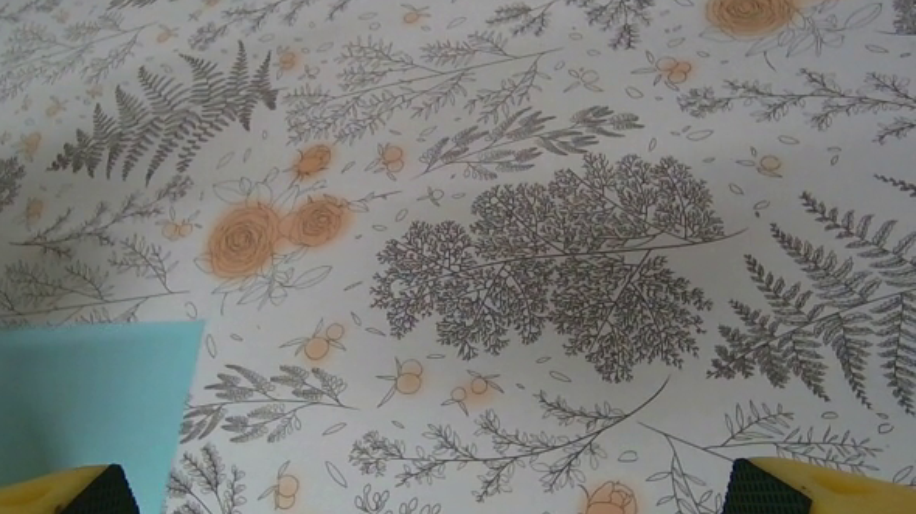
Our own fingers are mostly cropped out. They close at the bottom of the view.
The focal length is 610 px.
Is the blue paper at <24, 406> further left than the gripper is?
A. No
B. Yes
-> B
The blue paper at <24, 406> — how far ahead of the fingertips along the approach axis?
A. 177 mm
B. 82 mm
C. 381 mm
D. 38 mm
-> A
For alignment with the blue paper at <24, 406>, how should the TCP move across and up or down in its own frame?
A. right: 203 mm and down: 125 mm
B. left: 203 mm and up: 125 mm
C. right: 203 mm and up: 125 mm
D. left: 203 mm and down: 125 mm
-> D
